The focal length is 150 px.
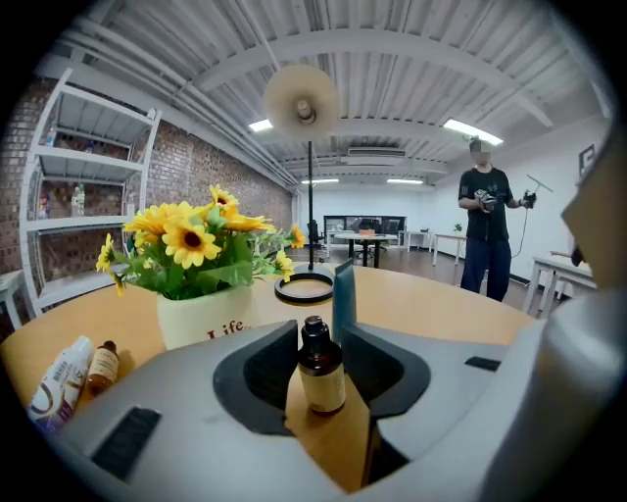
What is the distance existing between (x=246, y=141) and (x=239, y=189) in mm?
1013

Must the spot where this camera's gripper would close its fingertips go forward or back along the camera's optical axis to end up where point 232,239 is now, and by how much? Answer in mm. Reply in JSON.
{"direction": "forward", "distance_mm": 22}

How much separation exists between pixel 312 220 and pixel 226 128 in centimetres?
276.9

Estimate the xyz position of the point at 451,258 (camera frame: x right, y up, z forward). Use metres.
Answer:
(4.406, -0.386, 3.852)

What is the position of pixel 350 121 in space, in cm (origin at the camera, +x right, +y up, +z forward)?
(63.6, 238.1, 226.8)

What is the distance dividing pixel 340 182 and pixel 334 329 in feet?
18.897

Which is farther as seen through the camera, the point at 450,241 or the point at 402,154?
the point at 450,241

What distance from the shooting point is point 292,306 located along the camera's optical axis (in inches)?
10.09

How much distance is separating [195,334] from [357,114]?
3.356 m

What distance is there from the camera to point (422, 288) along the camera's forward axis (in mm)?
303

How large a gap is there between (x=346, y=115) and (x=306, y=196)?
129.56 inches

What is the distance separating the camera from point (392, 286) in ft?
1.086

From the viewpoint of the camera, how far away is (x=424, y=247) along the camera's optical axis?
17.218ft

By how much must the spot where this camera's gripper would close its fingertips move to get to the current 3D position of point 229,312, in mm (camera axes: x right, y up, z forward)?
(-98, -15, 23)

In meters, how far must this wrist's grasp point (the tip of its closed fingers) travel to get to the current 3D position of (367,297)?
0.206

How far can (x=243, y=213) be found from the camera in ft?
10.093

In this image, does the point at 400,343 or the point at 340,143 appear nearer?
the point at 400,343

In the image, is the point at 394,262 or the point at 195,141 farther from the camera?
the point at 394,262

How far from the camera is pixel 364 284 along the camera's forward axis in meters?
0.352

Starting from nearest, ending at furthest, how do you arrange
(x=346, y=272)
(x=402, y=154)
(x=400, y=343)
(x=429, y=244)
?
(x=400, y=343)
(x=346, y=272)
(x=402, y=154)
(x=429, y=244)

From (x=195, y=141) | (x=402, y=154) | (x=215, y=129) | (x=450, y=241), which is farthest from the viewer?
(x=450, y=241)

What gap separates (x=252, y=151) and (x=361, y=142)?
258.3cm

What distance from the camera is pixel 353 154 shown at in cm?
320.0

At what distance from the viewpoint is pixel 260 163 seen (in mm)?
3495

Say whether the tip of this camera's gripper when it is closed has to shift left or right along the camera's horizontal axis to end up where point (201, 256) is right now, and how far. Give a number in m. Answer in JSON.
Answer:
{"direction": "left", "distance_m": 0.083}

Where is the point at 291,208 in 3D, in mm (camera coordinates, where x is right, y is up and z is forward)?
(-1024, 1564, 5877)

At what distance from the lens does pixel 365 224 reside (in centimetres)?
460.2
